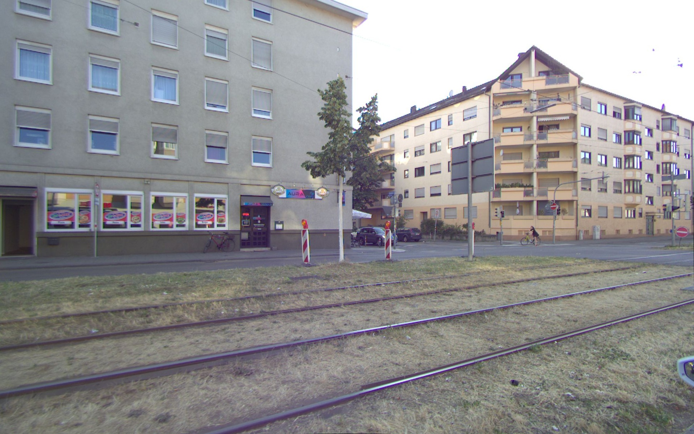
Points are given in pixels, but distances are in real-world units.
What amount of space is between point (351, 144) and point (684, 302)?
26.5ft

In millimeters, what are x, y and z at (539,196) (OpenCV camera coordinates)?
(19639, -2257, 36721)

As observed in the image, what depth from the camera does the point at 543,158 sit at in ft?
118

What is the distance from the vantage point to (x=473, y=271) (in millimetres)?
9853

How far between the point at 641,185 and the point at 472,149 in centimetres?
4480

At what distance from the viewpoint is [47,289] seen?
22.4ft

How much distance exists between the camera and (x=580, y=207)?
38510 mm

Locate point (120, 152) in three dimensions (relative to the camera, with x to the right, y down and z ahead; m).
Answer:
(-10.85, -3.06, 16.90)

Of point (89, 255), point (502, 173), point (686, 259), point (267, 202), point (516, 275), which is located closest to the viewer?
point (516, 275)

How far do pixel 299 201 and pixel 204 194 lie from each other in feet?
17.8

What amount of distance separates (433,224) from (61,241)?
29.5 metres

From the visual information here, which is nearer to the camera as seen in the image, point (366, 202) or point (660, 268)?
point (660, 268)

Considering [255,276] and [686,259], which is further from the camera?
[686,259]

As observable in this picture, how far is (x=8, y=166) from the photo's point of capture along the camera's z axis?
14849mm

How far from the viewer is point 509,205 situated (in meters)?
38.8

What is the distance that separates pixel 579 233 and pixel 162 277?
40.8 metres

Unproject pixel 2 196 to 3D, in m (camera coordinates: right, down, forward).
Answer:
(-15.75, -1.00, 16.17)

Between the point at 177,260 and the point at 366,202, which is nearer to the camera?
the point at 177,260

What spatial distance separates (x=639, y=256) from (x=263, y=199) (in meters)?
17.5

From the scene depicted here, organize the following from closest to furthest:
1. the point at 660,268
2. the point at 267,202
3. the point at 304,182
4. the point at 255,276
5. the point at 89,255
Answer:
the point at 255,276
the point at 660,268
the point at 89,255
the point at 267,202
the point at 304,182

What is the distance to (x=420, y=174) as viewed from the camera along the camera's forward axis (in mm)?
48134

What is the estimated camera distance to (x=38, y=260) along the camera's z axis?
13.5 metres

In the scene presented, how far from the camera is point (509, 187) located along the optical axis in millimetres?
36761
